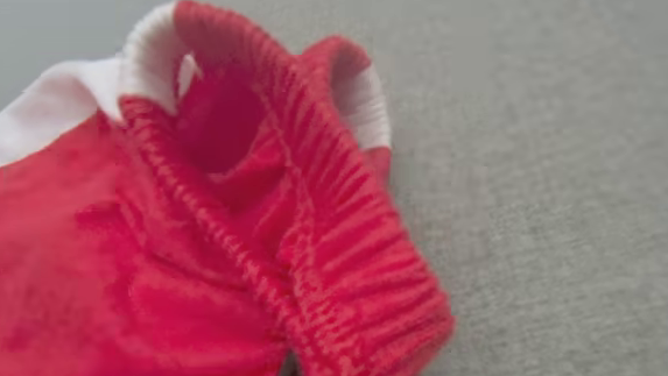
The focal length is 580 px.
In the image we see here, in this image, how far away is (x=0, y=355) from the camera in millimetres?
126

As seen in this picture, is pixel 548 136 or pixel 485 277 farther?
pixel 548 136

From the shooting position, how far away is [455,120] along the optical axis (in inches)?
5.87

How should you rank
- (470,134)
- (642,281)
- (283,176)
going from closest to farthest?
(642,281), (283,176), (470,134)

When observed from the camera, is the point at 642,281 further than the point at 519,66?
No

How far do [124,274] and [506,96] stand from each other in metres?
0.102

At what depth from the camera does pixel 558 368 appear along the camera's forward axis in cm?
9.0

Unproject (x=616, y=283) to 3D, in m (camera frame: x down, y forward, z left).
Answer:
(0.017, 0.098, -0.049)

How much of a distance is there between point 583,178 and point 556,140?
0.014m

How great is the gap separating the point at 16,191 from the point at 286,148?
0.093 m

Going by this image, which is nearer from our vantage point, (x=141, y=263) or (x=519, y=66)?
(x=141, y=263)

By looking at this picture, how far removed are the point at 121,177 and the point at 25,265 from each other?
0.105 ft

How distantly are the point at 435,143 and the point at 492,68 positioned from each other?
0.107ft

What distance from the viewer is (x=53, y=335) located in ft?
0.403

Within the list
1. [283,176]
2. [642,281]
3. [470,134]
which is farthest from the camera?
[470,134]

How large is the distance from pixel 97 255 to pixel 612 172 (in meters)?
0.114

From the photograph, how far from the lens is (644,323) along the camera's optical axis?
91mm

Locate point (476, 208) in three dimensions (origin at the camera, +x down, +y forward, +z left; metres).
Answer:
(0.005, 0.123, -0.030)

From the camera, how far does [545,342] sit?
9.4 centimetres

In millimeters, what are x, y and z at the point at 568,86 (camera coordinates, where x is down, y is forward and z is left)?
(-24, 144, -56)

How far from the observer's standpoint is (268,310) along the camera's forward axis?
0.328ft

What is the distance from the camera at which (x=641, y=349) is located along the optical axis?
88mm

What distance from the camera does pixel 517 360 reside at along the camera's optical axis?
9.3 centimetres
